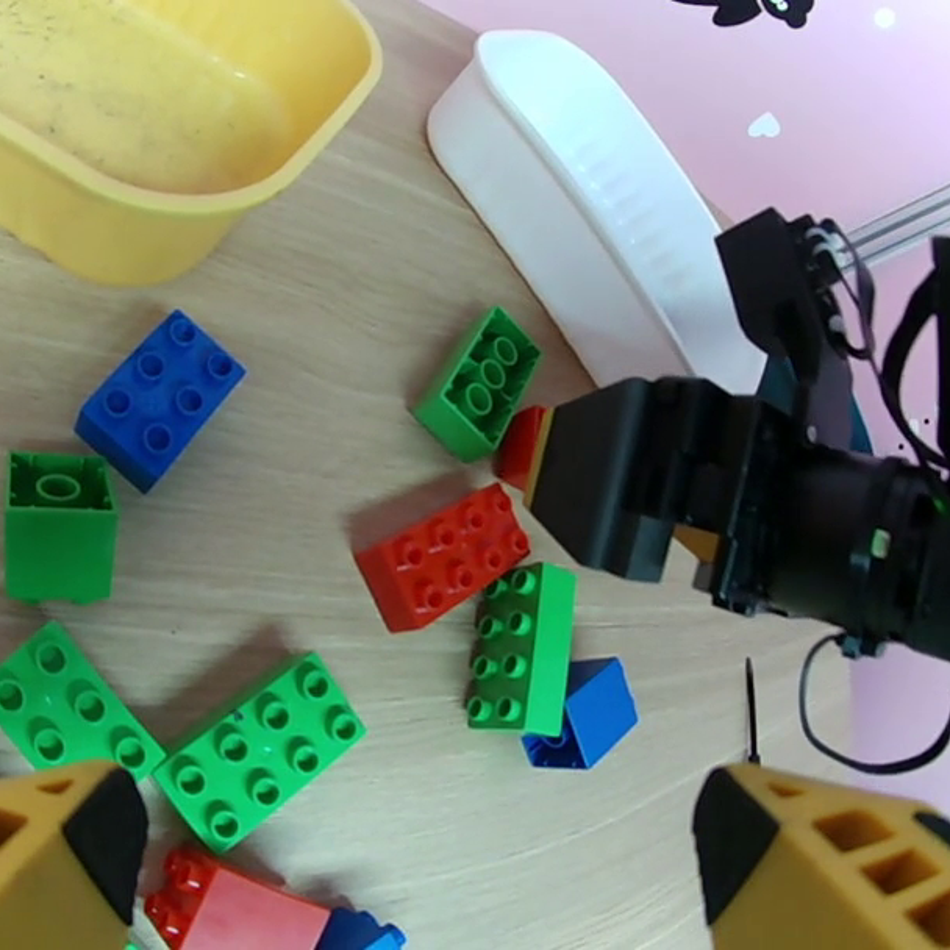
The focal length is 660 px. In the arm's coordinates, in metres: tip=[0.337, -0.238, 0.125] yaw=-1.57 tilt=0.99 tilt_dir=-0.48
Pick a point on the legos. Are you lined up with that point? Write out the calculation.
Legos: at (261, 752)
Where the gripper would land if lowered vertically: (217, 762)
Error right in the picture ≈ 0.013 m
Error up in the picture ≈ 0.003 m
Picture right, in the arm's axes = (cos(yaw), sin(yaw)) = (cos(-1.57), sin(-1.57)) = (0.001, -1.000)
Picture up, in the arm's axes = (-sin(yaw), cos(yaw)) = (1.000, 0.001)
Move = error right × picture right + error up × picture up = 0.013 × (0.001, -1.000) + 0.003 × (1.000, 0.001) = (0.003, -0.013) m
New position = tip + move = (0.337, -0.238) + (0.003, -0.013) = (0.340, -0.251) m
Distance to move = √(0.003² + (-0.013)²) = 0.013 m
Lined up (within 0.02 m)? 0.013 < 0.02, so yes
